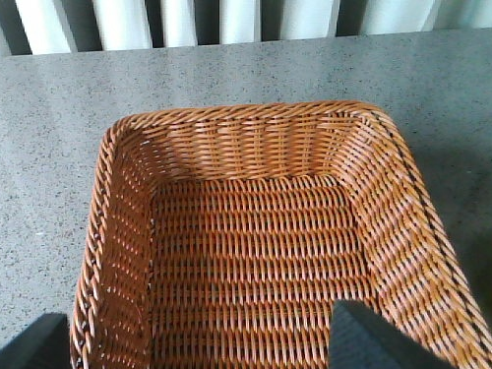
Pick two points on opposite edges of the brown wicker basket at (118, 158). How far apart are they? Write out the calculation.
Physical size ≈ 24.5 cm
Opposite edges: (78, 286), (467, 286)
Apparent size = 467 - 78 = 389 px
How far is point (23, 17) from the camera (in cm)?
57.4
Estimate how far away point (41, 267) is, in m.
0.400
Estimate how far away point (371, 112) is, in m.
0.413
